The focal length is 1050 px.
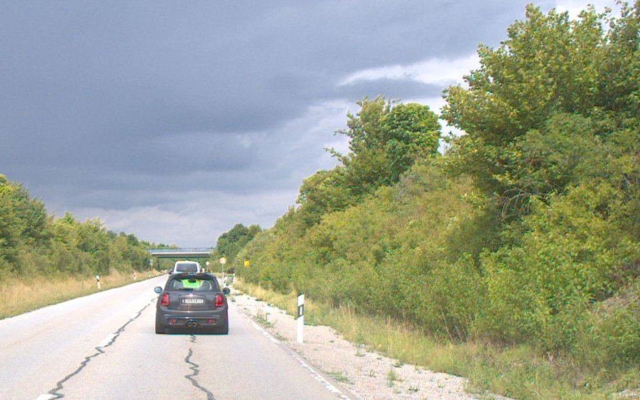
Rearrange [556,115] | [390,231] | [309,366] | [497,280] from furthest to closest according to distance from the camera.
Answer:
[390,231], [556,115], [497,280], [309,366]

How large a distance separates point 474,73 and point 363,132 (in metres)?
33.1

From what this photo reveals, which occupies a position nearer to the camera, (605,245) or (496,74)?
(605,245)

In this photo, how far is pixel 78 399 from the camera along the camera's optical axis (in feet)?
39.8

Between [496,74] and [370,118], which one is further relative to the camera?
[370,118]

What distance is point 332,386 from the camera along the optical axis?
45.6ft

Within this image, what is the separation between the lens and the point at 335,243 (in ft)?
161

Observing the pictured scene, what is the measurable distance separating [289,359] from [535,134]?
7.97 metres

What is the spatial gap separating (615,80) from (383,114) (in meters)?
35.8

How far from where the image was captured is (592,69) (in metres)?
24.1

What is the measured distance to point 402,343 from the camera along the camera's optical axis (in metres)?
23.6

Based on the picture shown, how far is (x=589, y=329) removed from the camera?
1591 cm

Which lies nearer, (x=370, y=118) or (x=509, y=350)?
(x=509, y=350)

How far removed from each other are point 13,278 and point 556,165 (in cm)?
4218

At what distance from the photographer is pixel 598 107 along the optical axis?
2413cm

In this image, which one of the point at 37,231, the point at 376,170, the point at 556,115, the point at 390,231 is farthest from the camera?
the point at 37,231

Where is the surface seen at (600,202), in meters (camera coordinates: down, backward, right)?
(0.07, -23.51, 6.04)

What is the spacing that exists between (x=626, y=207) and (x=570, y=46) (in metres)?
6.89

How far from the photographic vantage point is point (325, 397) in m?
12.7

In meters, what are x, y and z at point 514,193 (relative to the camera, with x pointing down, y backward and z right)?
(-0.14, -25.40, 4.56)

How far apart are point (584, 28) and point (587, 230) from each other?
20.2 ft

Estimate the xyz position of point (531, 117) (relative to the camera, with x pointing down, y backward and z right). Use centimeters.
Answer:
(-175, -2443, 474)

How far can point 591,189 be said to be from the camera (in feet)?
69.5
